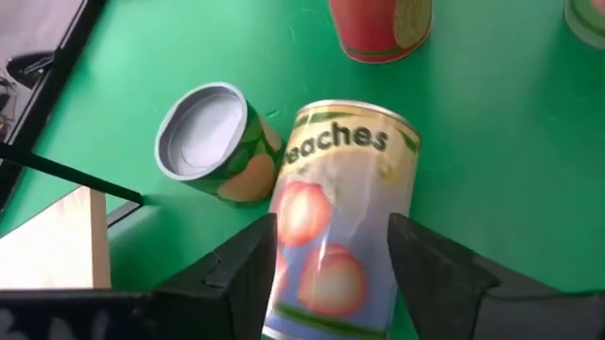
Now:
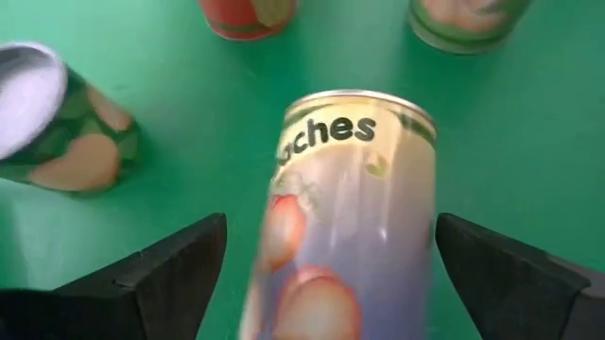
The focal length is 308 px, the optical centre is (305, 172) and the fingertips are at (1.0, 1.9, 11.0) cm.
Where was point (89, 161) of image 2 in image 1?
[256, 177]
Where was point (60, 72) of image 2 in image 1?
[242, 104]
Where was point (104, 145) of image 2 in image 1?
[267, 163]
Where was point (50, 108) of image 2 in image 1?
[237, 133]
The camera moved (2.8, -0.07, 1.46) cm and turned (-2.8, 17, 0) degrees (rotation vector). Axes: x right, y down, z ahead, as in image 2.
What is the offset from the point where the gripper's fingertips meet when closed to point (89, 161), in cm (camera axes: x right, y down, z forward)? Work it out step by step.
Same point in image 1: (256, 177)
Lens distortion: small
Without the rotation = (256, 177) rotated by (2.8, -17, 0) degrees = (154, 162)
Disparity in x = 154 − 89 = 65 px
Pixels from centre = 154 − 305 = -151 px
Depth = (focal length × move right − pixels from centre × move ahead) ÷ disparity = (308 × 2.8 − (-151) × 1.46) ÷ 65 = (862.4 − (-220.46)) ÷ 65 = 1082.86 ÷ 65 = 16.7 cm
Right of the camera ≈ -11.9 cm
Down from the camera ≈ -0.6 cm
Offset = (right, down, depth) − fingertips = (-11.9, -0.6, 16.7) − (1.0, 1.9, 11.0) = (-12.9, -2.5, 5.7) cm
If I closed now, would that point be between the fingertips? no
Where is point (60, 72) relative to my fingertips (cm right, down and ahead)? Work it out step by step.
Same point in image 1: (242, 104)
Lens distortion: small
Without the rotation = (242, 104) rotated by (2.8, -17, 0) degrees = (136, 79)
Disparity in x = 136 − 60 = 76 px
Pixels from centre = 136 − 305 = -169 px
Depth = (focal length × move right − pixels from centre × move ahead) ÷ disparity = (308 × 2.8 − (-169) × 1.46) ÷ 76 = (862.4 − (-246.74)) ÷ 76 = 1109.14 ÷ 76 = 14.6 cm
Right of the camera ≈ -11.8 cm
Down from the camera ≈ -4.8 cm
Offset = (right, down, depth) − fingertips = (-11.8, -4.8, 14.6) − (1.0, 1.9, 11.0) = (-12.8, -6.7, 3.6) cm
If I closed now, would that point be between the fingertips? no
